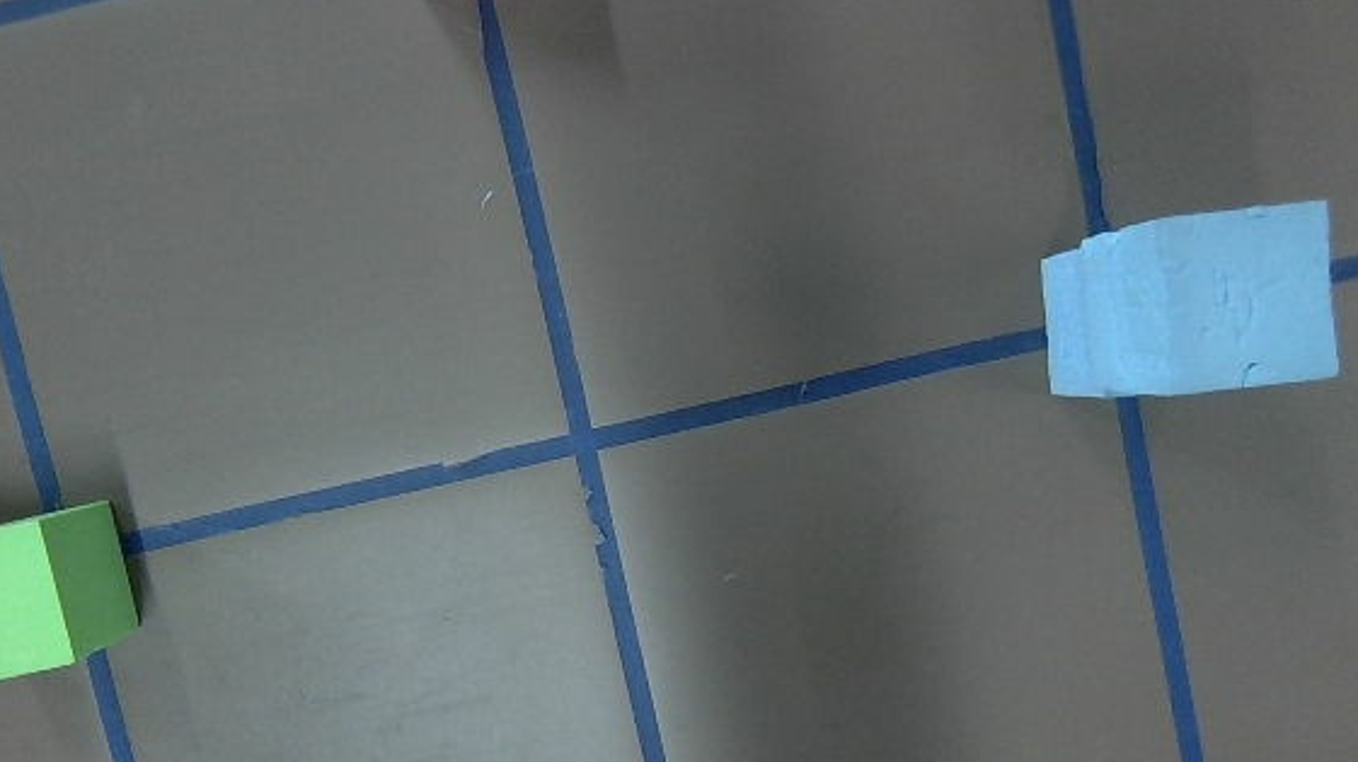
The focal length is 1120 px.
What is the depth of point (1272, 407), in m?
0.499
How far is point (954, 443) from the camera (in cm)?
50.3
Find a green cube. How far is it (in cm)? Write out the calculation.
Location: (18, 598)
Endpoints: (3, 525), (38, 668)
Span in pixels = sqrt((38 - 3)**2 + (668 - 525)**2) = 147 px
Physical span ~ 6.0 cm
Distance from the camera = focal length * physical span / span in pixels = 1120 * 6.0 / 147 = 45.7 cm
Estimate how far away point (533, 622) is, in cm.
51.3
